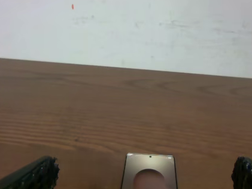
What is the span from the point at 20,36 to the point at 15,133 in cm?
37.7

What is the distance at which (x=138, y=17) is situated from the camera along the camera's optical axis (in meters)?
0.56

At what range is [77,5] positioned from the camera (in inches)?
21.97

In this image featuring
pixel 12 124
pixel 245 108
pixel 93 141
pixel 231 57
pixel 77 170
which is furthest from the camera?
pixel 231 57

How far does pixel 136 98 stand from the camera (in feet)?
1.54

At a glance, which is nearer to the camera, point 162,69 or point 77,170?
point 77,170

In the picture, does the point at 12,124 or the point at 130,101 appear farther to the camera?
the point at 130,101

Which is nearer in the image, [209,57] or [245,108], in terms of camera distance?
[245,108]

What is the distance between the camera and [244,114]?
1.383 ft

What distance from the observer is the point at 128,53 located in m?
0.61

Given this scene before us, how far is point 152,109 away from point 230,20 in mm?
359

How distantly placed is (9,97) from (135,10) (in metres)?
0.38

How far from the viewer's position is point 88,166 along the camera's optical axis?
0.30 m

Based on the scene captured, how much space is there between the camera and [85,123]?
38.5cm

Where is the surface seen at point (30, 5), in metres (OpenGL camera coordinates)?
(-0.263, 0.248, -0.572)

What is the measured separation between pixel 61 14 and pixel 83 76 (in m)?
0.19

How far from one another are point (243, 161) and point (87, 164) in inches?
10.08

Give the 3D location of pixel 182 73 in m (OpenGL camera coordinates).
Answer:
(0.184, 0.068, -0.612)

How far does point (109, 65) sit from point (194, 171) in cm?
43.9

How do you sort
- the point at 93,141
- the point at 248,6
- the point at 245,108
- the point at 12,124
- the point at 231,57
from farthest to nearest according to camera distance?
the point at 231,57 > the point at 248,6 > the point at 245,108 > the point at 12,124 > the point at 93,141

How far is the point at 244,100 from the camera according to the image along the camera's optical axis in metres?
0.47

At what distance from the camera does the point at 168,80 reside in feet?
1.84

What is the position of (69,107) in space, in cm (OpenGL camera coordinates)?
(-11.9, -2.8, -43.2)
